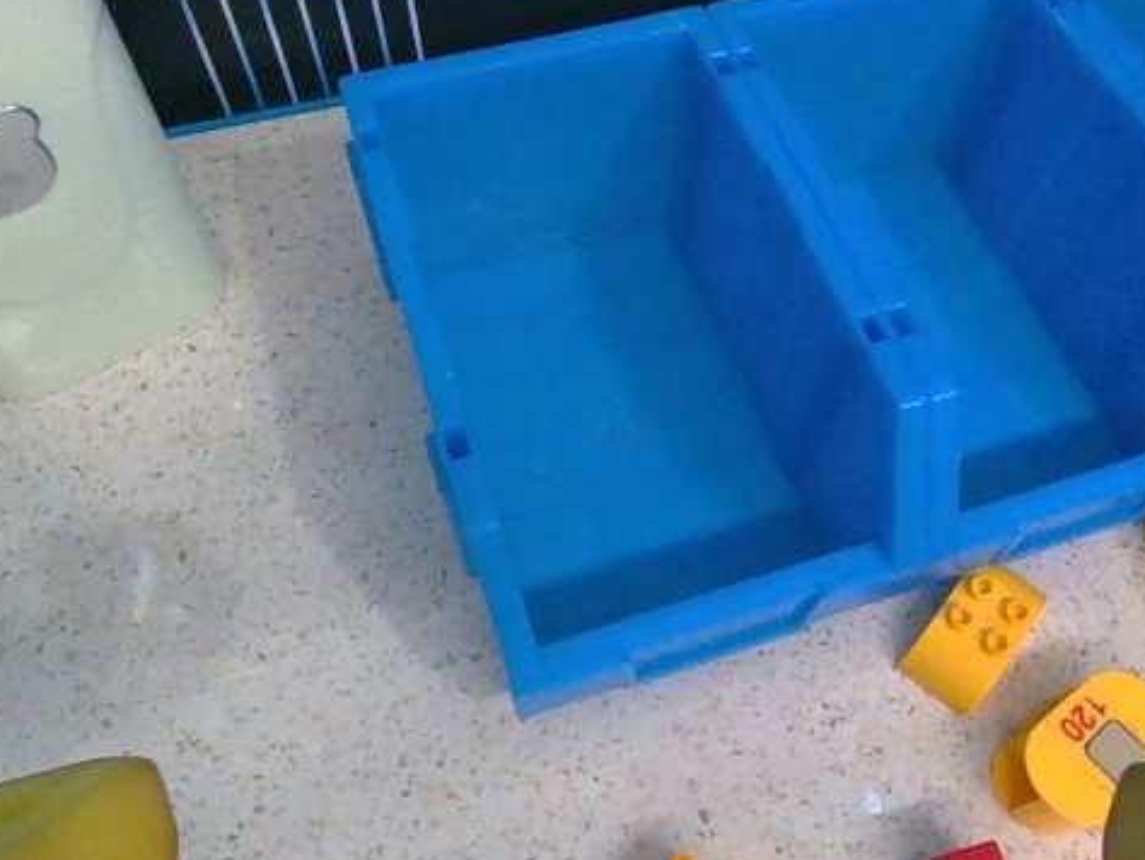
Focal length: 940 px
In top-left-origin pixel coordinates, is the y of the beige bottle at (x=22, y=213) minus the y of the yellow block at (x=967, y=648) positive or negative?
Negative

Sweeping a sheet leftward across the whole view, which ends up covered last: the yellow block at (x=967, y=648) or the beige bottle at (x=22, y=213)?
The beige bottle

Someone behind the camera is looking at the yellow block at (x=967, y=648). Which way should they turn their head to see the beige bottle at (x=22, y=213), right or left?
Left

